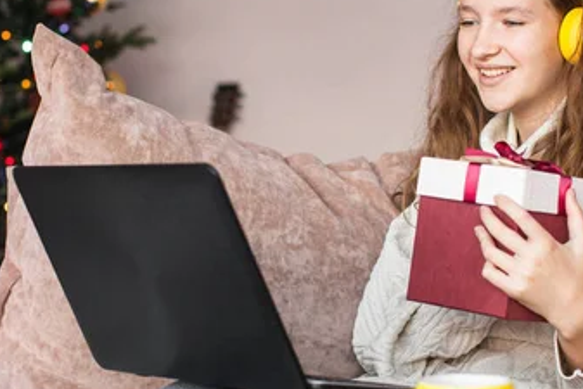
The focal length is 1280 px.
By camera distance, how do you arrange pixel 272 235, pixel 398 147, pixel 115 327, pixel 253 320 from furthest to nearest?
pixel 398 147, pixel 272 235, pixel 115 327, pixel 253 320

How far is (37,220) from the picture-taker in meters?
1.54

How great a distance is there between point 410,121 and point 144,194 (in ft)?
9.84

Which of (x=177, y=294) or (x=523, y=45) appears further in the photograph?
(x=523, y=45)

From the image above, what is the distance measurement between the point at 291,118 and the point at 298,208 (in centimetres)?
249

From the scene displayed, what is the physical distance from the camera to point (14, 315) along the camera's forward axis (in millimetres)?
1963

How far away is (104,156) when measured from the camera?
184cm

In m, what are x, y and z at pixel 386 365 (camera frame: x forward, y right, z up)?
(1.74, 0.13, -0.23)

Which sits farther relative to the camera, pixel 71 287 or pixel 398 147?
pixel 398 147

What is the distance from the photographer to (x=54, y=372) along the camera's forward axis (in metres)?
1.88

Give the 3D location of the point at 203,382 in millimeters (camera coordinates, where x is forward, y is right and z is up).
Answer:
(1454, -100, -214)

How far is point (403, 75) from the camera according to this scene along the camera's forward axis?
4.24 metres

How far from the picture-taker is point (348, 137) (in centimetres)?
433

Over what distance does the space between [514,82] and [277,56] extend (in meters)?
2.68

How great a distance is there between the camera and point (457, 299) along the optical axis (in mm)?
1456

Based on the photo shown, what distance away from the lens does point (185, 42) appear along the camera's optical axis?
4.53 metres

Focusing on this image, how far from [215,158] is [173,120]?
0.09 metres

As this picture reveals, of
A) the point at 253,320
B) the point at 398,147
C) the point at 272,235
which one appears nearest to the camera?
the point at 253,320

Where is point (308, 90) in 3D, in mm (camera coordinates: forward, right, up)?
(4376, 59, 355)

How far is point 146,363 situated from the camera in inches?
60.4

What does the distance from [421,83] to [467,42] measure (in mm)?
2383

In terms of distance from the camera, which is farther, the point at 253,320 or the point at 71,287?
the point at 71,287

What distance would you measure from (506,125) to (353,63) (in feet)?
8.03
